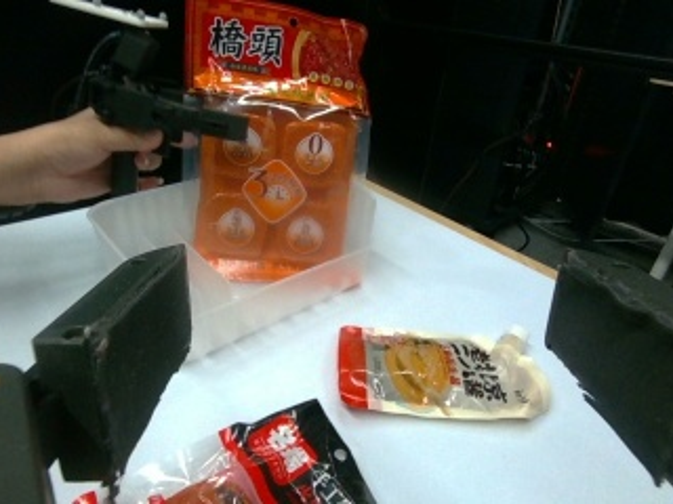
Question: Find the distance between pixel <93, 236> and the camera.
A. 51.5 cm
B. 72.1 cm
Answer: A. 51.5 cm

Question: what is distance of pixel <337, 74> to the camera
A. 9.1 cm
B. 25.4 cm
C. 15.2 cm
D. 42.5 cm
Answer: D. 42.5 cm

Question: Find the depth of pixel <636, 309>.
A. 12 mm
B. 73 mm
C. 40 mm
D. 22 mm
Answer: B. 73 mm

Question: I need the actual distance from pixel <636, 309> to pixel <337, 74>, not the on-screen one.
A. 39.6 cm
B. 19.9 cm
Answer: A. 39.6 cm

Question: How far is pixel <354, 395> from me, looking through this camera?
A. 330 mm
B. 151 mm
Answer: A. 330 mm

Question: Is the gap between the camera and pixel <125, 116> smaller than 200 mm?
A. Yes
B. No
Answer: B. No

